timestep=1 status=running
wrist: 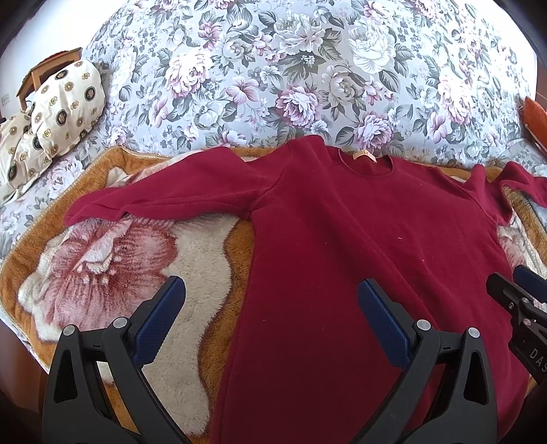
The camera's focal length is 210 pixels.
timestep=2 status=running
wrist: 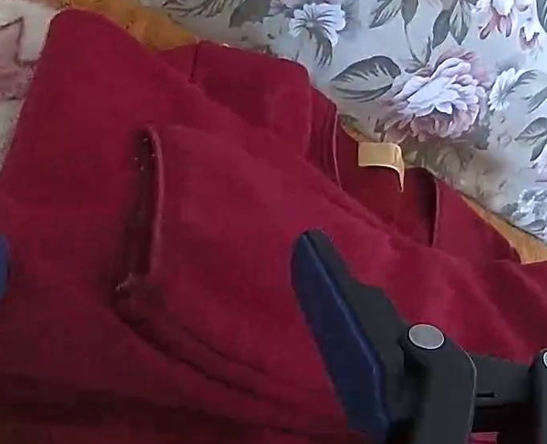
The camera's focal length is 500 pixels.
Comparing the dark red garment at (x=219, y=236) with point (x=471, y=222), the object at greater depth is point (x=471, y=222).
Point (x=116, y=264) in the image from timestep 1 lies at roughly 20 centimetres from the camera.
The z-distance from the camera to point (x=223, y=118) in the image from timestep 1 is 38 centimetres.
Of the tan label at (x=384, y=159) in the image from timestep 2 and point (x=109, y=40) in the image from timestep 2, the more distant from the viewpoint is the tan label at (x=384, y=159) in the image from timestep 2.
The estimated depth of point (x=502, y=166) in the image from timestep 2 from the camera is 38 centimetres.
